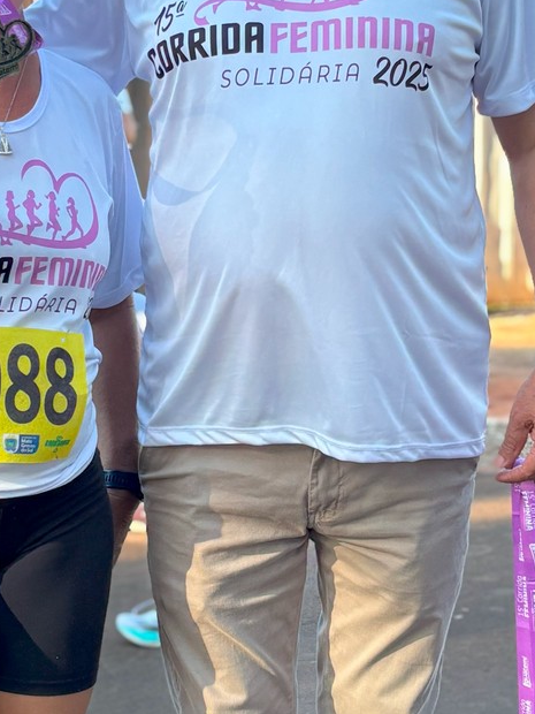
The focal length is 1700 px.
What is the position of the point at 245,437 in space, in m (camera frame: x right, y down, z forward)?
(-0.03, 0.12, 2.62)

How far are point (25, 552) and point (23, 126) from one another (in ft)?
2.03

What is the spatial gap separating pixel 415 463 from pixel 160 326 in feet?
1.49

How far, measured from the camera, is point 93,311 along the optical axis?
2.77 metres

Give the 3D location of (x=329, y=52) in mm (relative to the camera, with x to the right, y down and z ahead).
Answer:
(94, -459, 2552)

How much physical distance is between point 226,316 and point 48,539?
1.47 ft

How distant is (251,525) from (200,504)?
85mm

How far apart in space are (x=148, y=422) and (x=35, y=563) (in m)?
0.39

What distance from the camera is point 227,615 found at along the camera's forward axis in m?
2.65

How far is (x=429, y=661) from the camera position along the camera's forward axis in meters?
2.69

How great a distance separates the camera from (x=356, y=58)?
255 cm

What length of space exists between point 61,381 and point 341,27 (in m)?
0.68

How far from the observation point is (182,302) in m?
2.65

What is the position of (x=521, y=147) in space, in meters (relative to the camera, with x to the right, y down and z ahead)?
(0.42, -0.34, 2.81)

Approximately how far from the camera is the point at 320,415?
261 cm

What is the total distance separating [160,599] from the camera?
275 cm

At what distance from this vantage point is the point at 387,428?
2607mm

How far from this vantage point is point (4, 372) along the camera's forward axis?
7.76 ft
